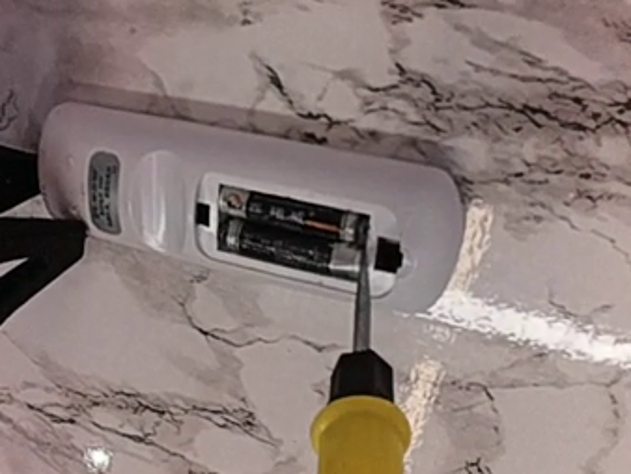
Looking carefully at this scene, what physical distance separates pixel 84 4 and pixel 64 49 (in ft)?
0.061

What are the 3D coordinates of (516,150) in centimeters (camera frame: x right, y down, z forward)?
(5.7, -2.4, 17.4)

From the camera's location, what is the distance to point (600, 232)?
6.88 inches

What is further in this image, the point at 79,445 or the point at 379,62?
the point at 79,445

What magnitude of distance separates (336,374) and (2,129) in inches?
6.89

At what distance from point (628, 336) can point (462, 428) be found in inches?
2.57

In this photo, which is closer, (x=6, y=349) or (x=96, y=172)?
(x=96, y=172)

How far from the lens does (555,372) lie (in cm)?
19.5

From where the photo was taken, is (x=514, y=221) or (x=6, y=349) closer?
(x=514, y=221)

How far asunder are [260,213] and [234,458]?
0.389ft

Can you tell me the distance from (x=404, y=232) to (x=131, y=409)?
0.153 m

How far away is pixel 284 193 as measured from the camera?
181mm

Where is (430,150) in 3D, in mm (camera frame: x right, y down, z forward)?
(33, -25, 182)

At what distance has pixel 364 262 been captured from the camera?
0.172 meters

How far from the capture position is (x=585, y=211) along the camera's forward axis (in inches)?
6.85

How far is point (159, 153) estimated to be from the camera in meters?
0.189

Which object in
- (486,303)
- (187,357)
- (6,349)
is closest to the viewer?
(486,303)

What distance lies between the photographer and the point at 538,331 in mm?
192

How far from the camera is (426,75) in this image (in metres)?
0.175

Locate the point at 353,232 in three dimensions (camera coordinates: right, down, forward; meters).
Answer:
(0.011, -0.001, 0.177)

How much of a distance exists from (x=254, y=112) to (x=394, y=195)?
2.06 inches

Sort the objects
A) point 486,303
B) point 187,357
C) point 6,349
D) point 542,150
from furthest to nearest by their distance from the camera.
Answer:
1. point 6,349
2. point 187,357
3. point 486,303
4. point 542,150

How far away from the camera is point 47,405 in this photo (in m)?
0.279
